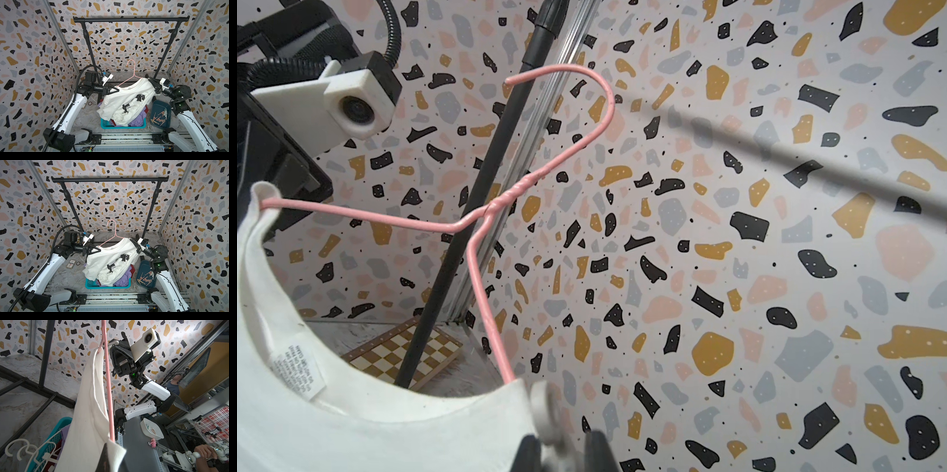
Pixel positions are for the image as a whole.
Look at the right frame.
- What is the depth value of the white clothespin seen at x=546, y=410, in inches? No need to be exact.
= 4
